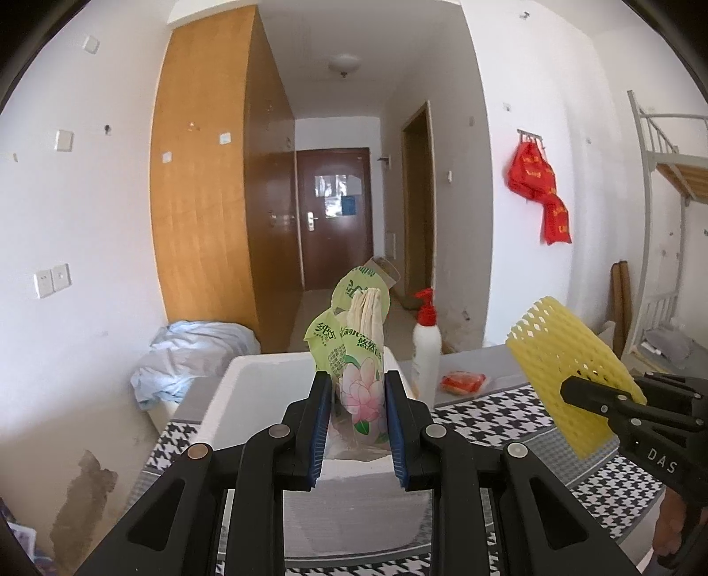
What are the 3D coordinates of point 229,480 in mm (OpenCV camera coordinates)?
(-38, 52, 64)

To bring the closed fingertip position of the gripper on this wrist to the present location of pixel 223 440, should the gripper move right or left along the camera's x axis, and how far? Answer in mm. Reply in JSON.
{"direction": "left", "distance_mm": 100}

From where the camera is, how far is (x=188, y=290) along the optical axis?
1.291 metres

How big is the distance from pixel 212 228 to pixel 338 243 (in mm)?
2654

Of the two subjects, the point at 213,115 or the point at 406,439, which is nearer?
the point at 406,439

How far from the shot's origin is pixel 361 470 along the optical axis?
0.147 metres

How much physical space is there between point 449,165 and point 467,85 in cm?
60.2

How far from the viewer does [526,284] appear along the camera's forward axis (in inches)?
54.39

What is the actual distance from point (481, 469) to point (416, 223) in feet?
9.325

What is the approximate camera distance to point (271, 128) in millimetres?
1707

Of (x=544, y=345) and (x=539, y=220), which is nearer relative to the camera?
(x=544, y=345)

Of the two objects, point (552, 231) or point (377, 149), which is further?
point (377, 149)

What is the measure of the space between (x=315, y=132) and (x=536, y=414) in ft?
13.076

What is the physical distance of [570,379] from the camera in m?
0.133

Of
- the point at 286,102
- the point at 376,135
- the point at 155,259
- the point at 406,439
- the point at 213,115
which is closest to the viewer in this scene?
the point at 406,439

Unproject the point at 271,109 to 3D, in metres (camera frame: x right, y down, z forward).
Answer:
(-0.660, -1.540, 1.621)

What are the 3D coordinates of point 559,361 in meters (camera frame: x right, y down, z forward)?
(0.139, 0.036, 0.145)

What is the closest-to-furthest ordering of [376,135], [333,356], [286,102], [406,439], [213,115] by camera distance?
[406,439] < [333,356] < [213,115] < [286,102] < [376,135]

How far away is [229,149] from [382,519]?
4.844 ft

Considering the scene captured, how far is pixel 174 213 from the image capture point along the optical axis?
1143mm

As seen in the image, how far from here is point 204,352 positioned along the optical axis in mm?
1099

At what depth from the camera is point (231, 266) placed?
128.2 cm

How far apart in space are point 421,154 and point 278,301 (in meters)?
2.000

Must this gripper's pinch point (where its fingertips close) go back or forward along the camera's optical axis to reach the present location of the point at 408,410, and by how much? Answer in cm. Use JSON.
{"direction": "back", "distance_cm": 4.1}

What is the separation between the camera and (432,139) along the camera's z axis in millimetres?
1774

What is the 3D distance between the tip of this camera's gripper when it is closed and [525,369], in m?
0.127

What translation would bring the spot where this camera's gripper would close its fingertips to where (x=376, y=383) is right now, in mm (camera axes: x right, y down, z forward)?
(8, -5, -25)
